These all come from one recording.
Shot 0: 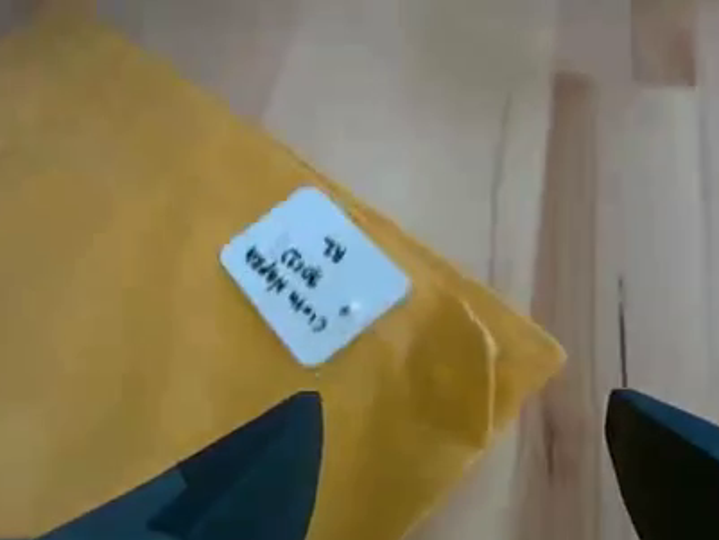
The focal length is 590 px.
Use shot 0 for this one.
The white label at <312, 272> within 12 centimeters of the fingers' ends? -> Yes
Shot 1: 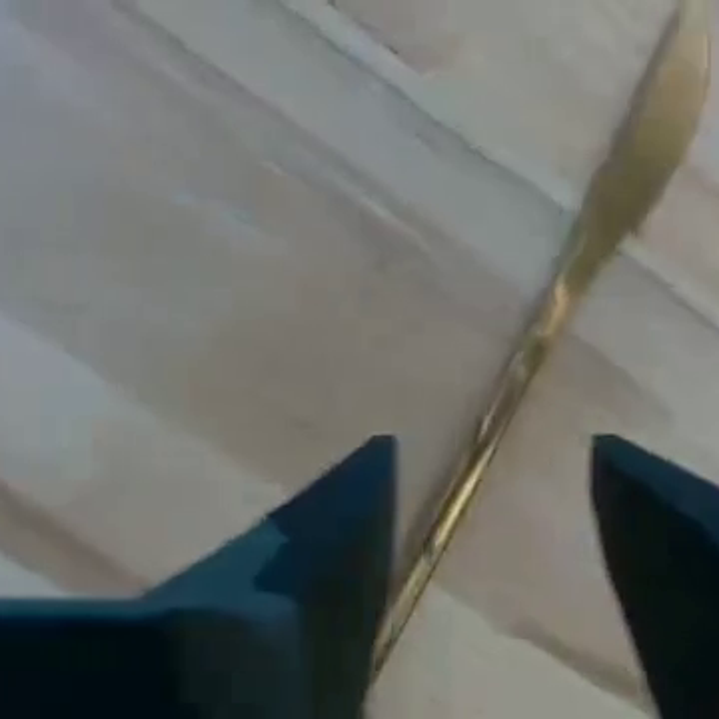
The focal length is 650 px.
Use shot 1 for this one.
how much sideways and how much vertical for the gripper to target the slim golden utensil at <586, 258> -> Right by 1.9 centimeters, up by 2.6 centimeters
